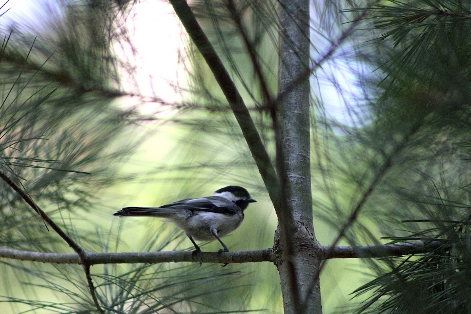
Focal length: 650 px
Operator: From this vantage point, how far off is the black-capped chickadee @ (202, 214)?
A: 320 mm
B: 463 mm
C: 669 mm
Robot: C
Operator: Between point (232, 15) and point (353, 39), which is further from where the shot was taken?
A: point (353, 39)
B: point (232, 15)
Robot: A
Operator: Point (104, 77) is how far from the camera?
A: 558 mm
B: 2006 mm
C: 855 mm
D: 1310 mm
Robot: A
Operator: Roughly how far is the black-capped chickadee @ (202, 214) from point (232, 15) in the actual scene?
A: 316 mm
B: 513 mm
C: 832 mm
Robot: A
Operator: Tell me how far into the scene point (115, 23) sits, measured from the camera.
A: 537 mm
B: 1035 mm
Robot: A
